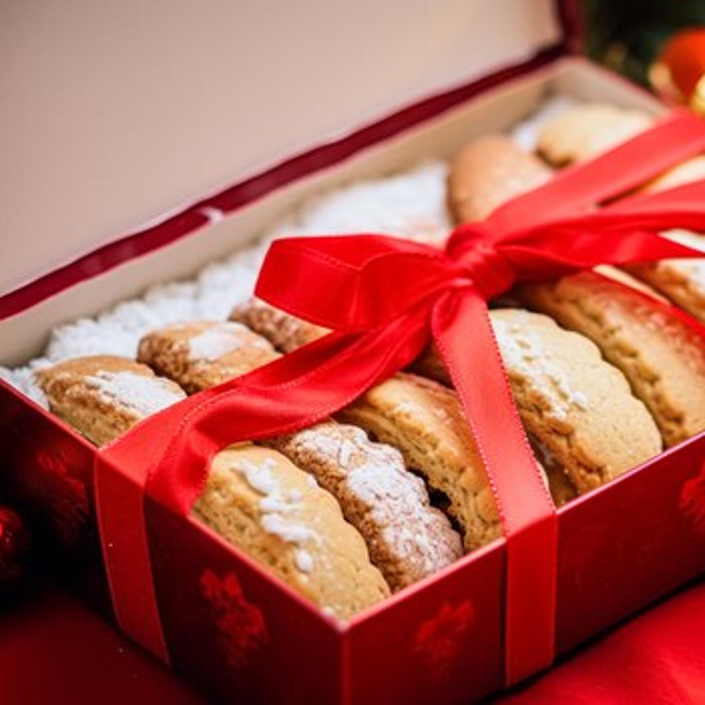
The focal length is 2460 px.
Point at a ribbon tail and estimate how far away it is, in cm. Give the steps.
Pixel: (507, 483)
Opposite edges: (462, 294), (547, 663)
Size in pixels = √((547 - 462)² + (663 - 294)²) = 379 px
Physical size ≈ 10.8 cm
Depth = focal length · physical size / size in pixels = 2460 · 10.8 / 379 = 70.1 cm
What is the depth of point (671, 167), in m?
0.832
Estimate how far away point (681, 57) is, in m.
0.912
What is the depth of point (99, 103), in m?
0.777
